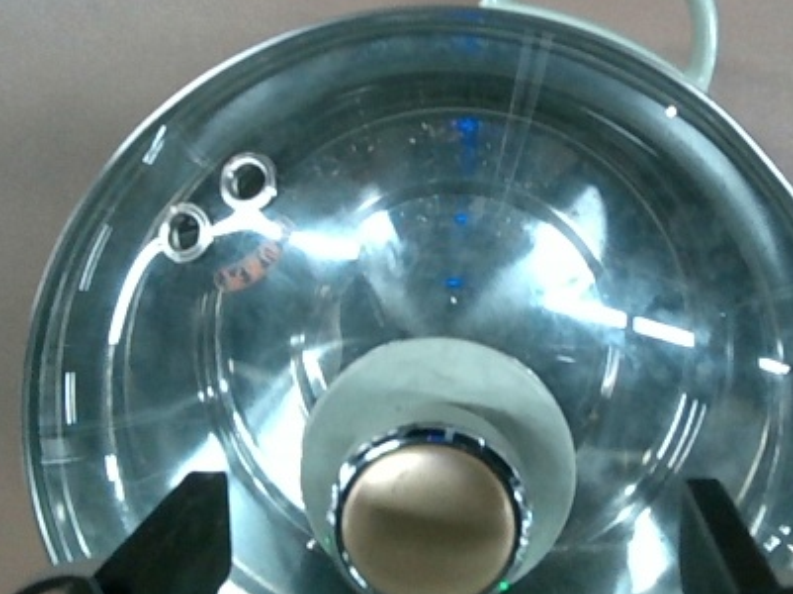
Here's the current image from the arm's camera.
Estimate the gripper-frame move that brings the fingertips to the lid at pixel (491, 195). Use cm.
0.5 cm right, 6.3 cm up and 13.2 cm forward
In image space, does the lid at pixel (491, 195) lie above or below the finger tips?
above
